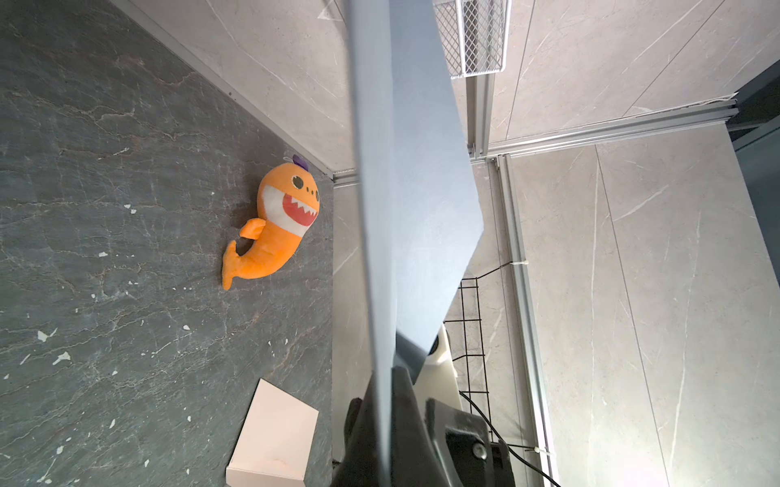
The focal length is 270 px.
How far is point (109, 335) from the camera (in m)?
0.28
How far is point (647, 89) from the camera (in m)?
0.55
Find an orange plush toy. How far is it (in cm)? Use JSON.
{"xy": [288, 195], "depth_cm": 45.9}
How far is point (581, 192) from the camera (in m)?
0.67
